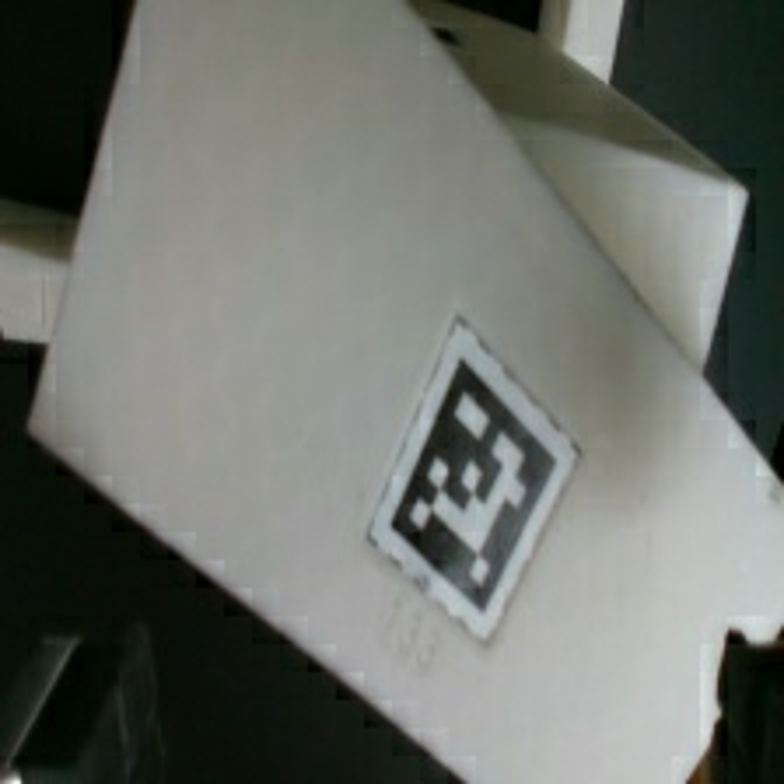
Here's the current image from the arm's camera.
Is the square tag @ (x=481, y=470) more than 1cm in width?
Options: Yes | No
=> Yes
